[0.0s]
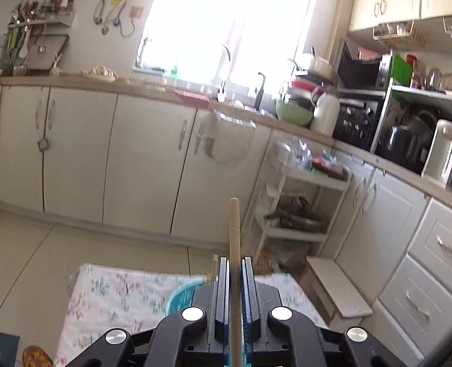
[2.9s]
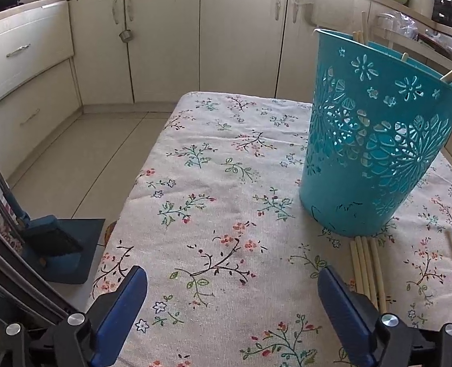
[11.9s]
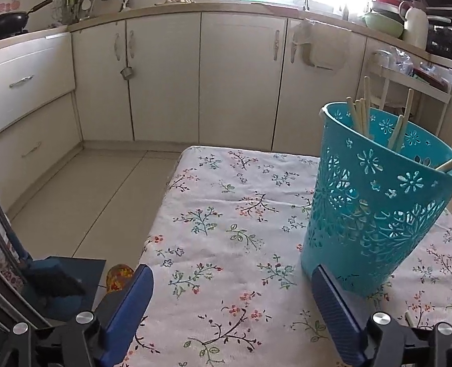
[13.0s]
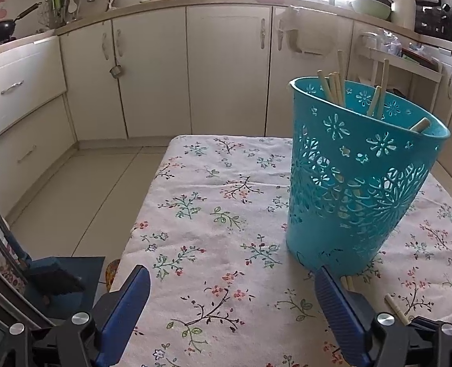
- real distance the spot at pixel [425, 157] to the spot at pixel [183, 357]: 22 centimeters
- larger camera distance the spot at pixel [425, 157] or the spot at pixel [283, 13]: the spot at pixel [283, 13]
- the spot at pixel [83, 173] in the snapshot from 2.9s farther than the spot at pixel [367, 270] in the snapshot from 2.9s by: 74 centimeters
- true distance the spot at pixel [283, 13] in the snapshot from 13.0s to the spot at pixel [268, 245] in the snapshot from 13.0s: 101 centimeters
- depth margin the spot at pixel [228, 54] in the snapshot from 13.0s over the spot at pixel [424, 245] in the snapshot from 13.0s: 77 centimeters
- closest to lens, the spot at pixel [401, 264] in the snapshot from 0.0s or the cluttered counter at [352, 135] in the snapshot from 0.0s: the spot at pixel [401, 264] in the snapshot from 0.0s
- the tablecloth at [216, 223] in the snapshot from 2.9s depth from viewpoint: 21 centimeters
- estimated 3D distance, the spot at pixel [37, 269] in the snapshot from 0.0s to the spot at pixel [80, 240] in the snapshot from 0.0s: 31 centimeters
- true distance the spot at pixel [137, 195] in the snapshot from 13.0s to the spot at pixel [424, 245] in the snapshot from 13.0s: 99 centimeters
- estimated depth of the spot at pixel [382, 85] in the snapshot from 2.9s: 11 centimeters
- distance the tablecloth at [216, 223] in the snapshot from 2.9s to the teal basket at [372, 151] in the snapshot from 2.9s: 14 centimeters
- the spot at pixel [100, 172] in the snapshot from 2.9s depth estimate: 92 centimeters
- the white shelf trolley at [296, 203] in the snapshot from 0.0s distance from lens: 118 centimeters
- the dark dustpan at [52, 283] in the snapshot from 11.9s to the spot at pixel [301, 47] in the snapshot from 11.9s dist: 120 centimeters
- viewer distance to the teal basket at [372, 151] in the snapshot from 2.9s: 14 centimeters
